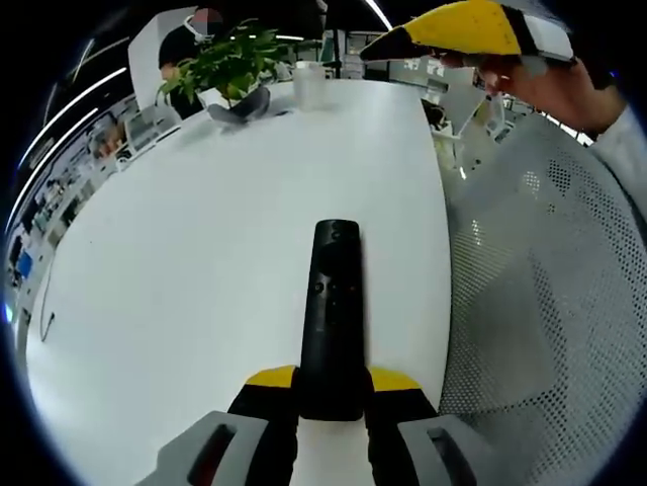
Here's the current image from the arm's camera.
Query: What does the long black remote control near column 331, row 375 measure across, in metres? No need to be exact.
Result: Just about 0.03 metres.
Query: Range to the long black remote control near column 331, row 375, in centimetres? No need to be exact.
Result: The camera is 10 centimetres from the long black remote control near column 331, row 375.
